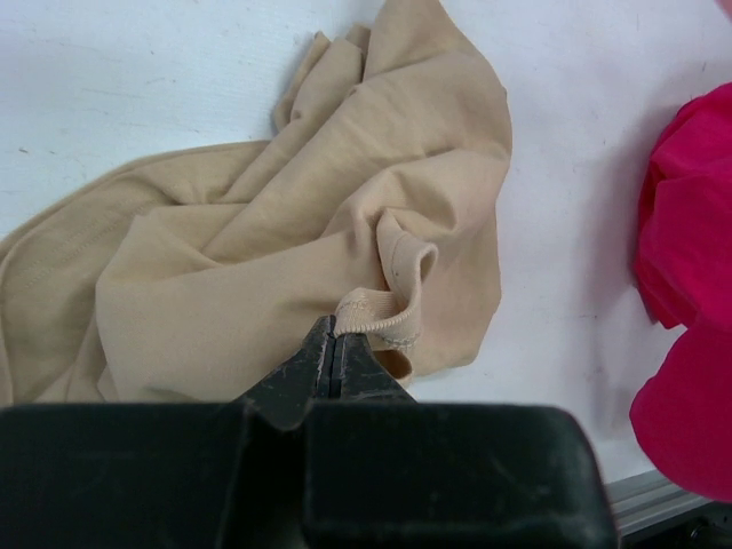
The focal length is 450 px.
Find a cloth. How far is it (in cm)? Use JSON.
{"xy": [679, 411], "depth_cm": 30.4}
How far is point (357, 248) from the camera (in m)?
0.193
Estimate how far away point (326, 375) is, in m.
0.096
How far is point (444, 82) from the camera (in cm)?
26.2
